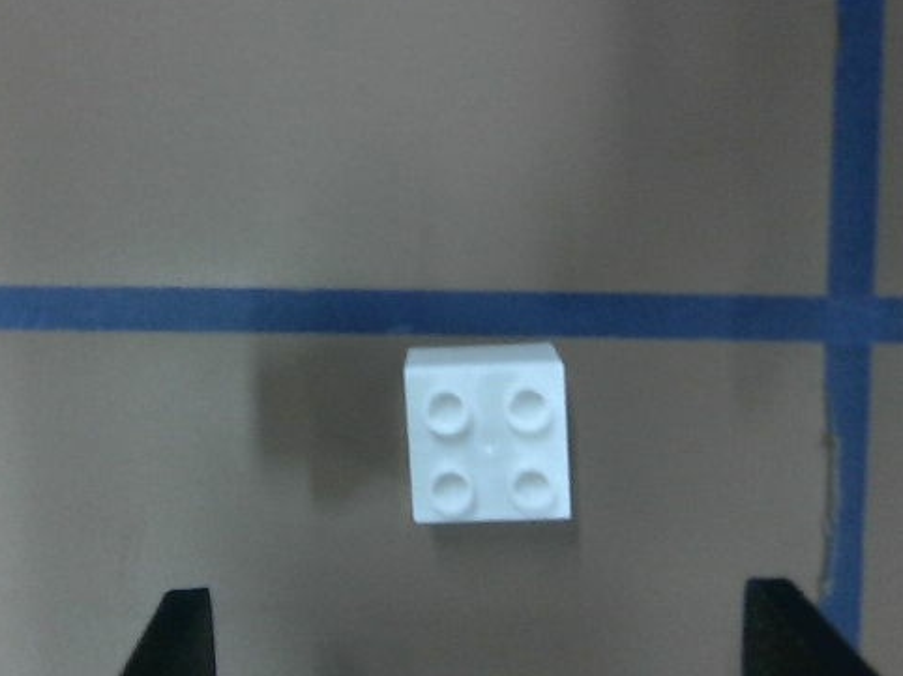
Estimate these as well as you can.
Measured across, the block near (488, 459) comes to 3.3 centimeters.
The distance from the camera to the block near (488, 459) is 17.8 centimeters.
